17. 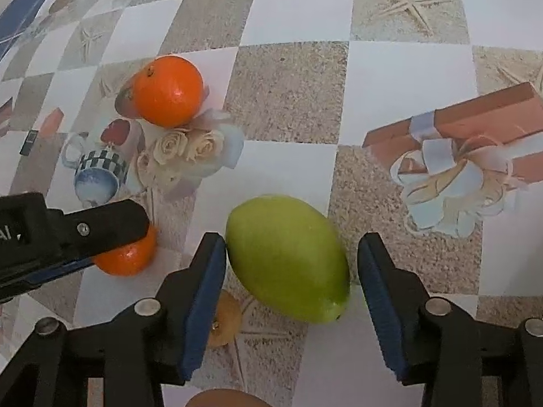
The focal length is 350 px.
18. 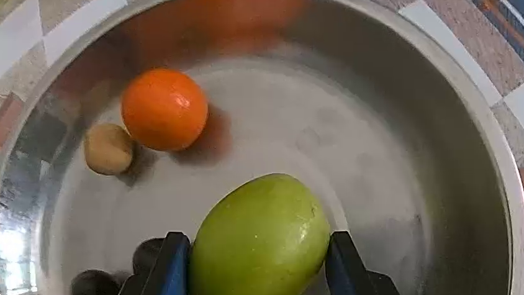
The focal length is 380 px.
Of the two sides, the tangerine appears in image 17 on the left.
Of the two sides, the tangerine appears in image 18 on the left.
